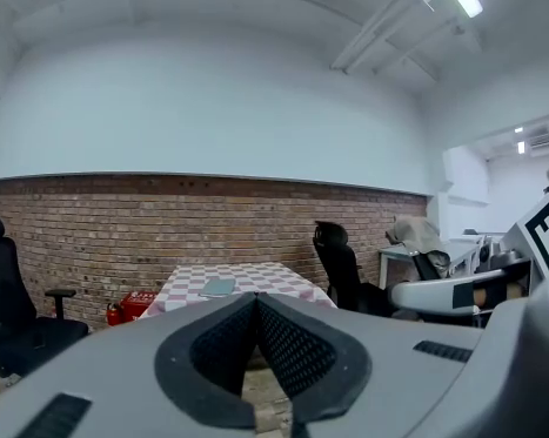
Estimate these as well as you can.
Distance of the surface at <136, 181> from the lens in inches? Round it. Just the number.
42
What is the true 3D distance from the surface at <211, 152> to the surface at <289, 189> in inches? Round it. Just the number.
28
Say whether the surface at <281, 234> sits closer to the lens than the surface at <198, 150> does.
No
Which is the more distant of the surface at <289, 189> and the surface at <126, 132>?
surface at <289, 189>
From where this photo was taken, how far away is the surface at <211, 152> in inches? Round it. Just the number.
45
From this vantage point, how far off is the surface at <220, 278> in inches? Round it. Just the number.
39
